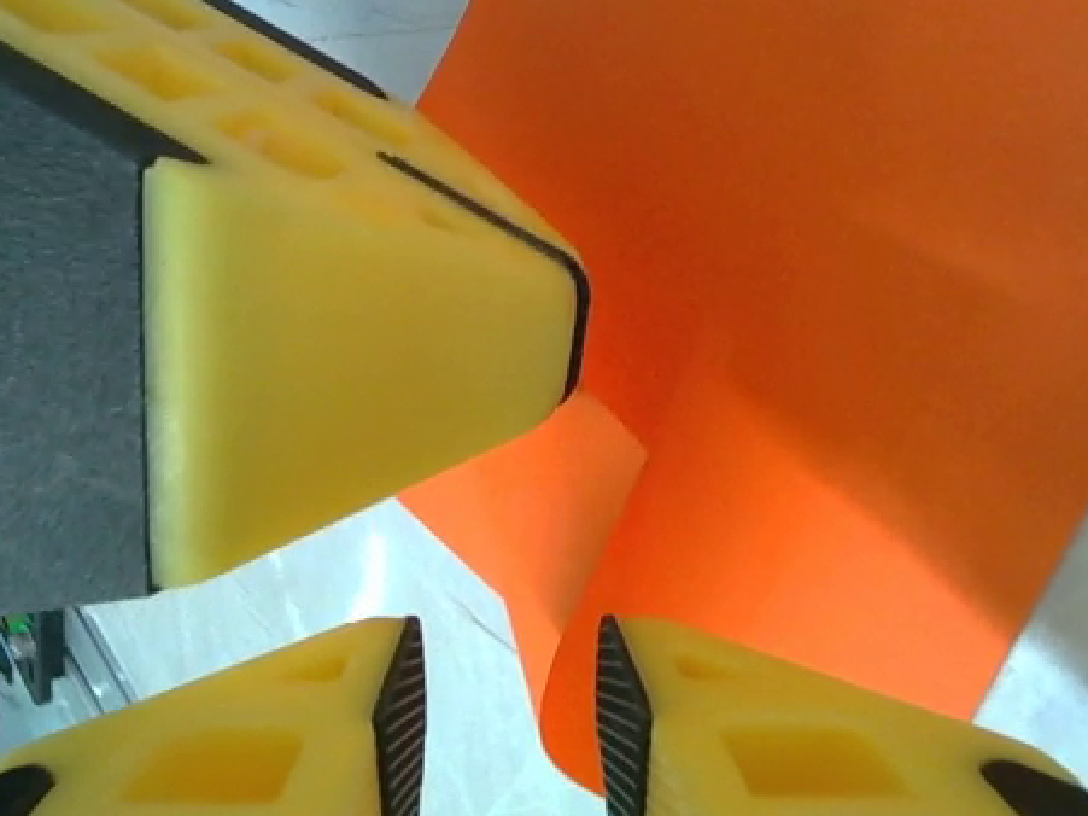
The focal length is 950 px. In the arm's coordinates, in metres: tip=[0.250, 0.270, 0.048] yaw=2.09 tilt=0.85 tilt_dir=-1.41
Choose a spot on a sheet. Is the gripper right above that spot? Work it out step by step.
Sheet: at (896, 88)
Going straight down, the gripper lands at: (742, 540)
Error right in the image ≈ 0.018 m
Error up in the image ≈ 0.055 m
Image right, in the arm's axes = (cos(yaw), sin(yaw)) = (cos(2.09), sin(2.09)) = (-0.496, 0.868)
Image up, in the arm's axes = (-sin(yaw), cos(yaw)) = (-0.868, -0.496)
Move = error right · image right + error up · image up = 0.018 · (-0.496, 0.868) + 0.055 · (-0.868, -0.496) = (-0.057, -0.012) m
Target = tip + move = (0.250, 0.270) + (-0.057, -0.012) = (0.193, 0.258) m
Distance to move = √((-0.057)² + (-0.012)²) = 0.058 m
Lined up (within 0.02 m)? 0.058 ≥ 0.02, so no
